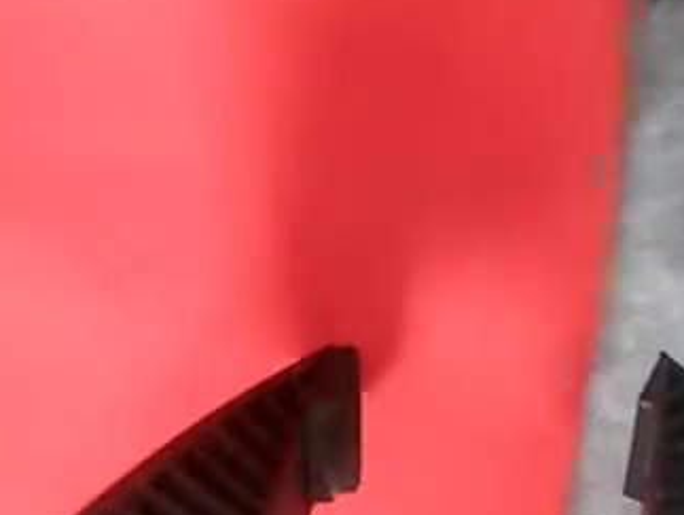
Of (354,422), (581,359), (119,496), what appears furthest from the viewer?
(581,359)

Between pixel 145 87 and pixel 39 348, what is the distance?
1.87 inches

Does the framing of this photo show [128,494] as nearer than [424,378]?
Yes

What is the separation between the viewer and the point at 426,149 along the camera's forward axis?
0.13 metres

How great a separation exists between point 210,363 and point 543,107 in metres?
0.06

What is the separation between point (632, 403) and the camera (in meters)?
0.15

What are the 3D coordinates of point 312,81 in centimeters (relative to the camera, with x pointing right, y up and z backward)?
(-0.4, 2.2, -12.2)

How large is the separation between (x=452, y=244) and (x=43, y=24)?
60mm

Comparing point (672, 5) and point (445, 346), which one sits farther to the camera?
point (445, 346)

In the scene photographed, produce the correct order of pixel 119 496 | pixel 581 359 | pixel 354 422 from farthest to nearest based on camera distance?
pixel 581 359 → pixel 354 422 → pixel 119 496

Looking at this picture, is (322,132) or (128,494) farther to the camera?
(322,132)

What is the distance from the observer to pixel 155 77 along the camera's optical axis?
0.404 feet

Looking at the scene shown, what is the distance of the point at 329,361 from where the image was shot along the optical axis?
0.429 ft

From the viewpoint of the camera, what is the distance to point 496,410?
0.489ft

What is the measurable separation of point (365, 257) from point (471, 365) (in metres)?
0.03

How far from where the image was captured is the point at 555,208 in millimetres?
129

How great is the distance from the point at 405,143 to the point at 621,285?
3.8 cm

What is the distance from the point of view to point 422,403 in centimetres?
15.0

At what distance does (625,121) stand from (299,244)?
0.05 metres

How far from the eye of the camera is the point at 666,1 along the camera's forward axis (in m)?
0.11

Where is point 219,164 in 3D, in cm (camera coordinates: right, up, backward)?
(-1.6, 1.3, -12.9)

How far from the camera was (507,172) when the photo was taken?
0.415 feet

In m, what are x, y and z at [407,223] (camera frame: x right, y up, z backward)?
(0.009, 0.005, -0.132)
